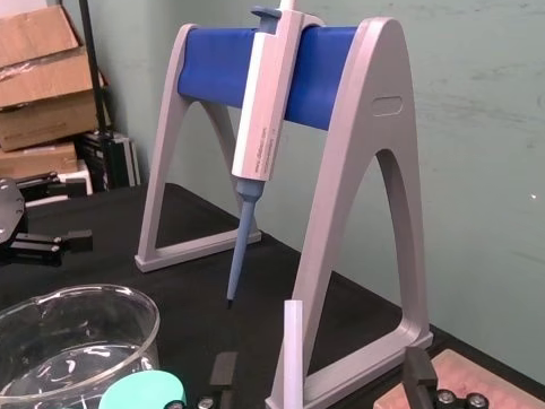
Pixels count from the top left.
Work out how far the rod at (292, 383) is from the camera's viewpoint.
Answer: 15.4 centimetres.
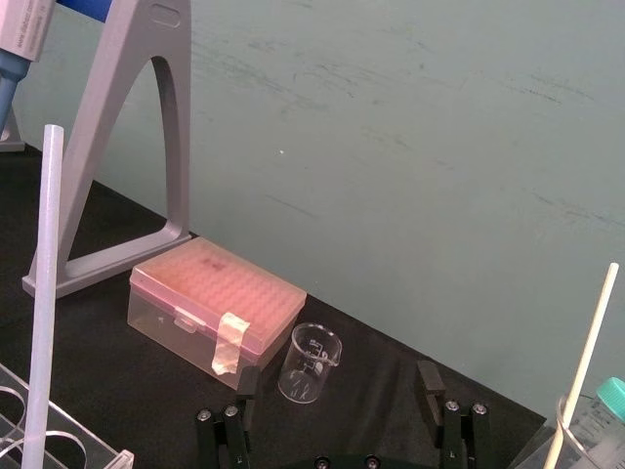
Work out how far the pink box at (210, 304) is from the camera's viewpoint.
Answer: 28.1 centimetres.
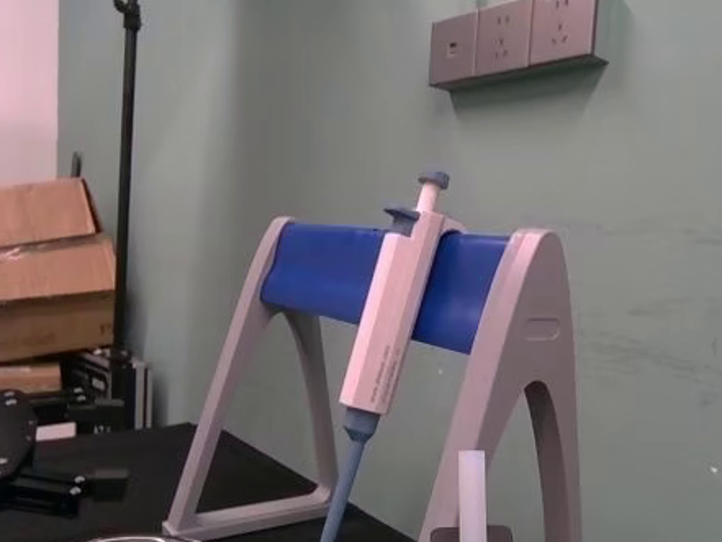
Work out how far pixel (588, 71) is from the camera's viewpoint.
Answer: 74.9 centimetres.
